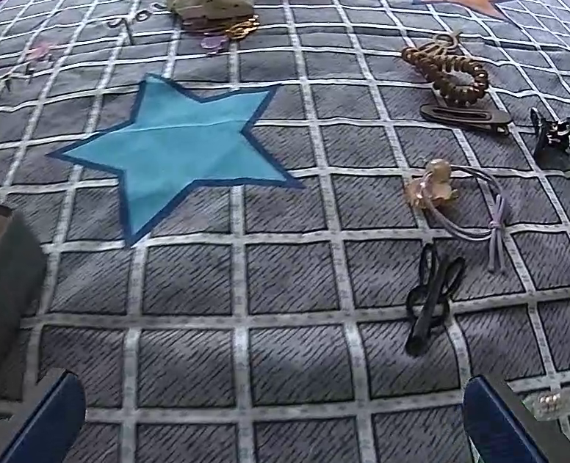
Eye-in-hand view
Q1. How far does the flat brown barrette at column 466, row 114 sit from the grey checked bedspread at column 267, row 445?
A1. 219 mm

Q2. Of the grey checked bedspread at column 267, row 445 and the flat brown barrette at column 466, row 114, is the latter farther from the camera?
A2. Yes

Q3. How much deeper does the spot at column 150, row 99 sit in the image than the pale charm at column 435, row 186?
A3. 47 mm

